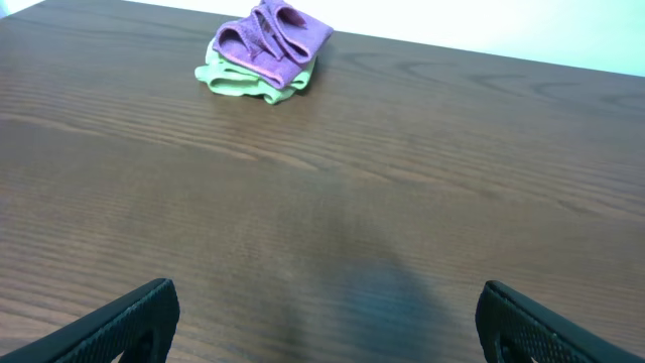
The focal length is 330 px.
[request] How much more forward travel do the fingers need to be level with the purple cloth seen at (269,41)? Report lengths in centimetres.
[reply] 32.1 cm.
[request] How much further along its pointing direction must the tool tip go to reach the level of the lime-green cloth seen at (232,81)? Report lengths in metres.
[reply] 0.320 m.
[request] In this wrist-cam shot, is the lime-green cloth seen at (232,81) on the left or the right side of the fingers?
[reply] Left.
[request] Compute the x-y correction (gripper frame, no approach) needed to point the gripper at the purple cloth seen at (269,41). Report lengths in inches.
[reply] Left by 2.4 in / up by 2.1 in.
